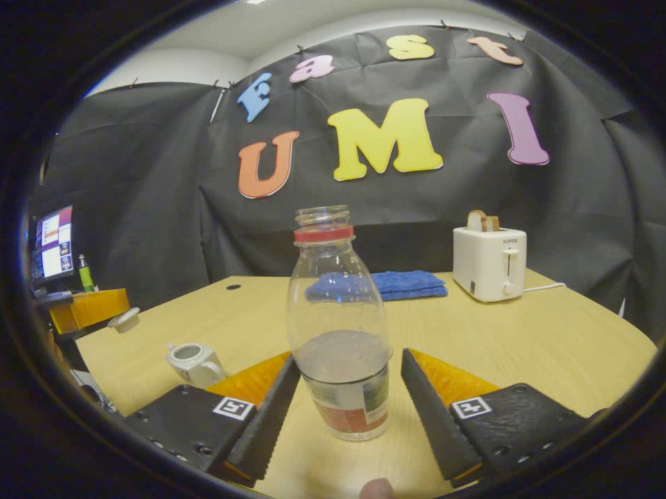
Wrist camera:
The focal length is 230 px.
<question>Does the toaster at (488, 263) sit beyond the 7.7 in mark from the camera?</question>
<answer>yep</answer>
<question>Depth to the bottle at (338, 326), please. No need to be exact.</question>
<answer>4 in from the camera.</answer>
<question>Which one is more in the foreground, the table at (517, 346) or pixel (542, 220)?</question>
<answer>The table at (517, 346) is nearer the lens.</answer>
